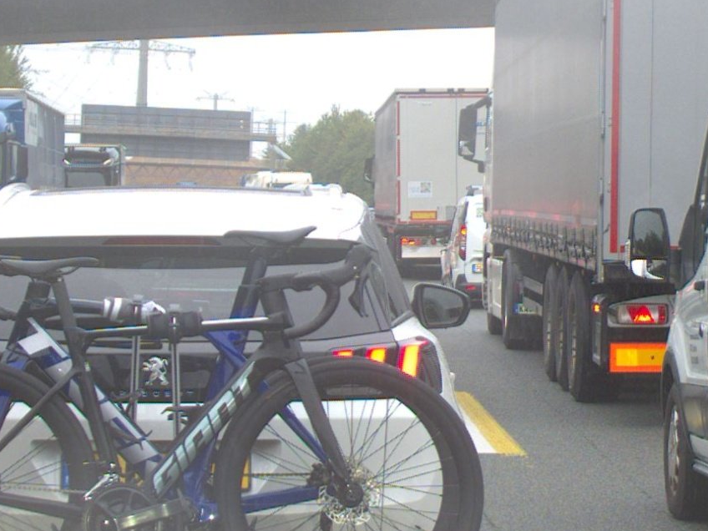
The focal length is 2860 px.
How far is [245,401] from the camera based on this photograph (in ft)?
24.2

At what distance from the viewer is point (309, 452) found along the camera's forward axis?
7.39 m

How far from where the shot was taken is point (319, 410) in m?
7.19

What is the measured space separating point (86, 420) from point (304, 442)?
578mm

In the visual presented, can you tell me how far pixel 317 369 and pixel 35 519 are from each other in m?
0.80

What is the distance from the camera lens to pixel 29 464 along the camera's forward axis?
767 cm

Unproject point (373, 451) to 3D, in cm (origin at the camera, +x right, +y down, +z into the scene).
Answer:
(5, 50, 774)

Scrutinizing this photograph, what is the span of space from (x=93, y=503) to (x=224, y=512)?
42 centimetres

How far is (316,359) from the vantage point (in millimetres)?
7215

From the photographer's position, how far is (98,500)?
7.13 meters

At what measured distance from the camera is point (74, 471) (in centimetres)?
759

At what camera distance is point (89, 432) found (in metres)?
7.45

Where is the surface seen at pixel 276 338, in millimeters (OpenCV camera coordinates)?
(-196, 184, 7268)

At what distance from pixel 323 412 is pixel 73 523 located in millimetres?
685

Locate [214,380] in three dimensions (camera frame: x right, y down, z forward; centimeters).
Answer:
(-36, 30, 744)

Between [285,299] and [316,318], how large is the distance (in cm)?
12

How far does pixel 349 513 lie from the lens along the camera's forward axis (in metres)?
7.30

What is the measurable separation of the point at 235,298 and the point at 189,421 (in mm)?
421
